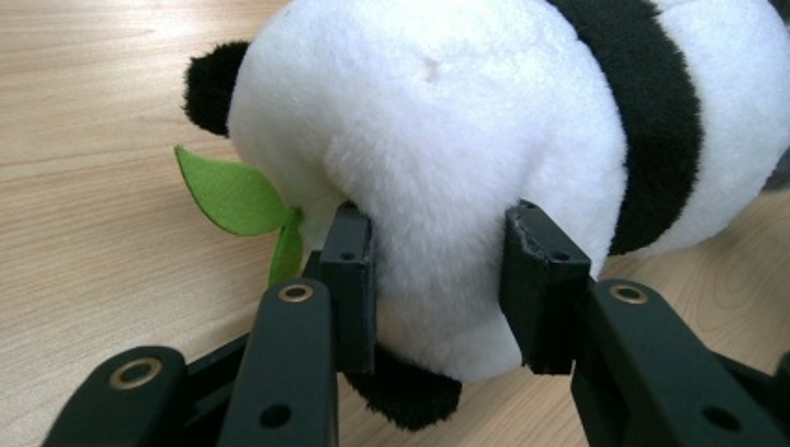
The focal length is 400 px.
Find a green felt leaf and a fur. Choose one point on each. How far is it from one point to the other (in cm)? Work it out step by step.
Green felt leaf: at (231, 196), depth ≈ 11.7 cm
Fur: at (438, 280), depth ≈ 10.6 cm
Gap in the image plane ≈ 6.3 cm
Depth gap = 11.7 - 10.6 = 1.1 cm
Total distance = √(gap in the image plane² + depth gap²) = √(6.3² + 1.1²) = 6.4 cm
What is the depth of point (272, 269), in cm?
12.7
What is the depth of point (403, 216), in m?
0.095
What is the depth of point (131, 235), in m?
0.150
